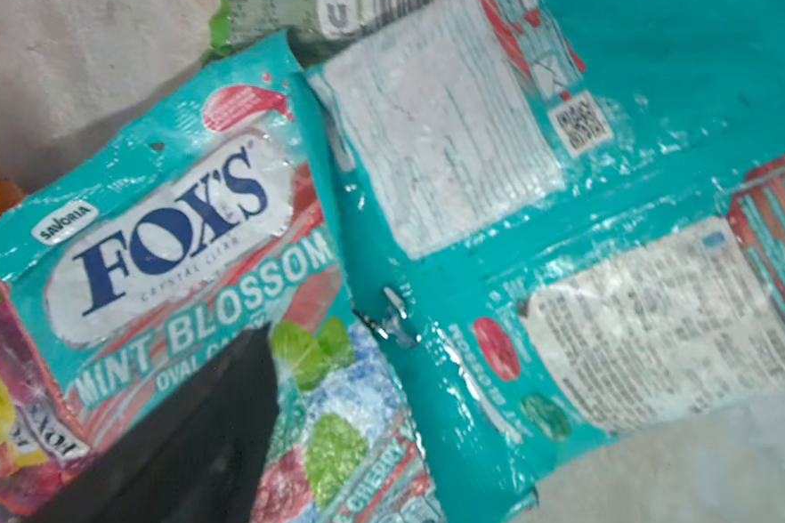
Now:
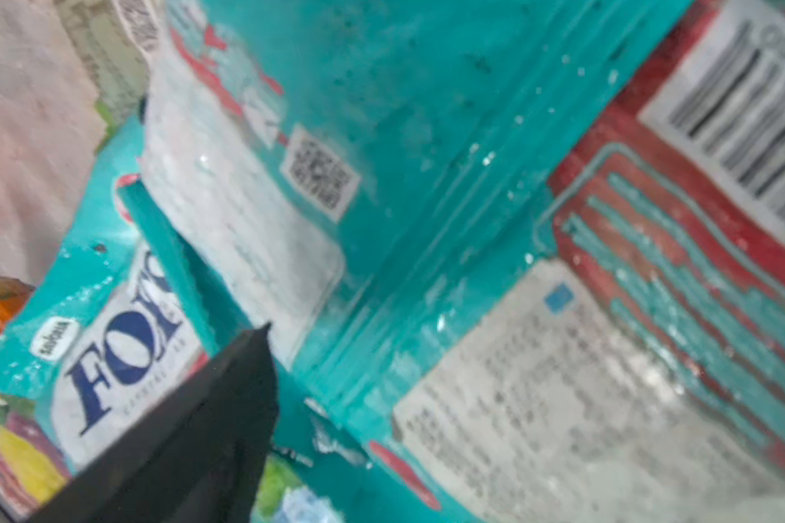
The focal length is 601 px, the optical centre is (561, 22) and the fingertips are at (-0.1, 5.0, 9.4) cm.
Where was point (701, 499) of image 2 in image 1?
[742, 370]
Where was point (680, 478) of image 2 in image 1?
[737, 355]
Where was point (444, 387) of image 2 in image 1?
[588, 282]
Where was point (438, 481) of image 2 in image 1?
[538, 352]
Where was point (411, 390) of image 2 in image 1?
[557, 281]
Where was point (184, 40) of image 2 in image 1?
[501, 9]
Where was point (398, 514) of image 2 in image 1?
[437, 392]
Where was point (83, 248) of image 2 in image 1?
[138, 143]
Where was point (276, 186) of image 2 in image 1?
[534, 121]
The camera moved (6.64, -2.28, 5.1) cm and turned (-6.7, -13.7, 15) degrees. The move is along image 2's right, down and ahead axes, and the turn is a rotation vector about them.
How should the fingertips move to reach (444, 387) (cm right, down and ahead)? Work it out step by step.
Match in image 1: (588, 282)
Lens distortion: small
Without the rotation = (588, 282) rotated by (6.7, 13.7, -15) degrees = (790, 179)
Shift in x = 790 − 444 = 346 px
Pixels from centre = 790 − 561 = 229 px
Depth = (focal length × move right − pixels from centre × move ahead) ÷ shift = (601 × 6.64 − 229 × 5.1) ÷ 346 = (3990.64 − 1167.9) ÷ 346 = 2822.74 ÷ 346 = 8.2 cm
Right of the camera ≈ -1.6 cm
Down from the camera ≈ 4.6 cm
From the fingertips = (right, down, depth) − fingertips = (-1.6, 4.6, 8.2) − (-0.1, 5.0, 9.4) = (-1.5, -0.4, -1.2) cm
Between the fingers? yes
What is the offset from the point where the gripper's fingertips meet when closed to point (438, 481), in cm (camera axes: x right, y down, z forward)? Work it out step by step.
Match in image 1: (538, 352)
Lens distortion: small
Without the rotation = (538, 352) rotated by (6.7, 13.7, -15) degrees = (756, 252)
Shift in x = 756 − 438 = 318 px
Pixels from centre = 756 − 561 = 195 px
Depth = (focal length × move right − pixels from centre × move ahead) ÷ shift = (601 × 6.64 − 195 × 5.1) ÷ 318 = (3990.64 − 994.5) ÷ 318 = 2996.14 ÷ 318 = 9.4 cm
Right of the camera ≈ -1.9 cm
Down from the camera ≈ 6.8 cm
From the fingertips = (right, down, depth) − fingertips = (-1.9, 6.8, 9.4) − (-0.1, 5.0, 9.4) = (-1.8, 1.8, 0.0) cm
Between the fingers? maybe
